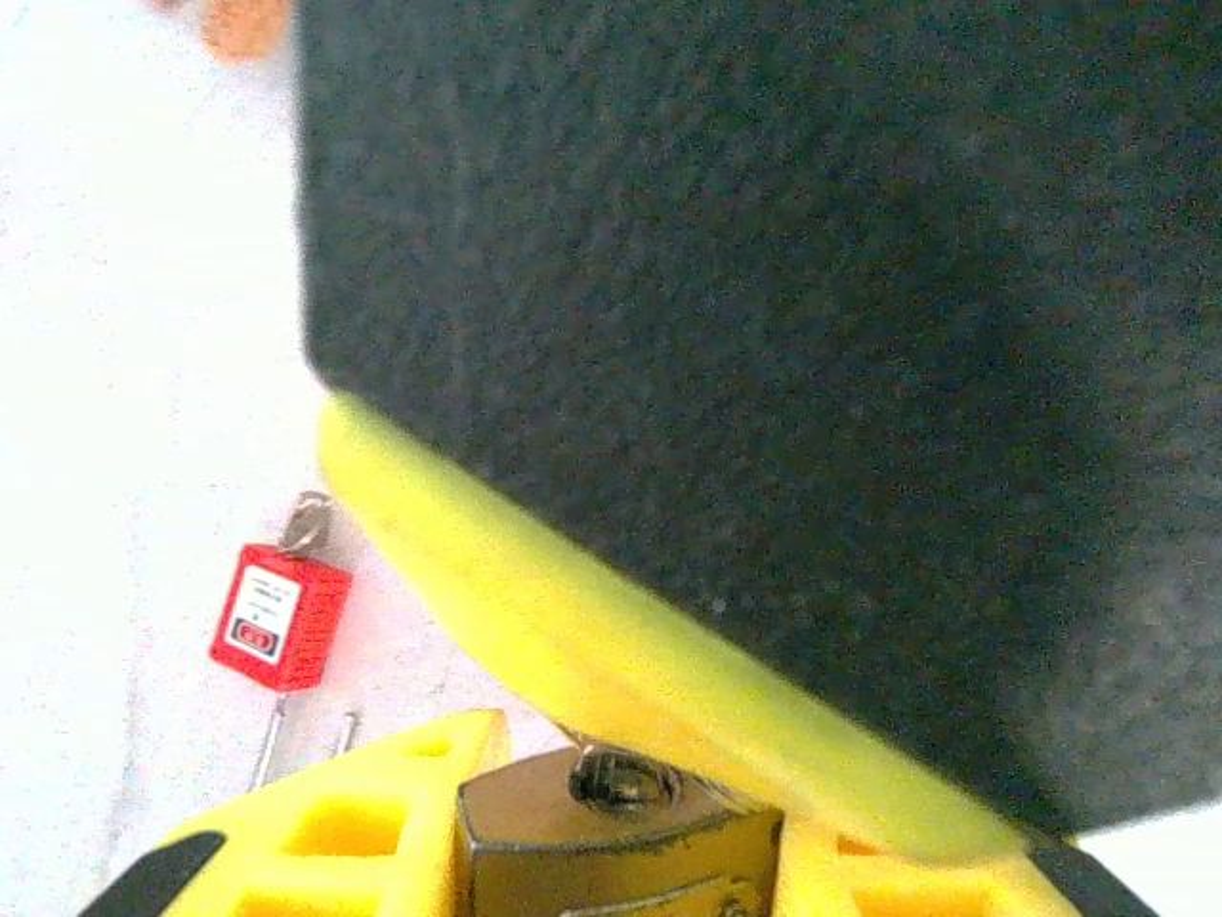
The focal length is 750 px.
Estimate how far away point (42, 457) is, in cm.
36.2
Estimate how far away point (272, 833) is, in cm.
6.2
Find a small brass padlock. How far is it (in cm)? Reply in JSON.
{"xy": [621, 841], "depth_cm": 5.8}
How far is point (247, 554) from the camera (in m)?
0.280
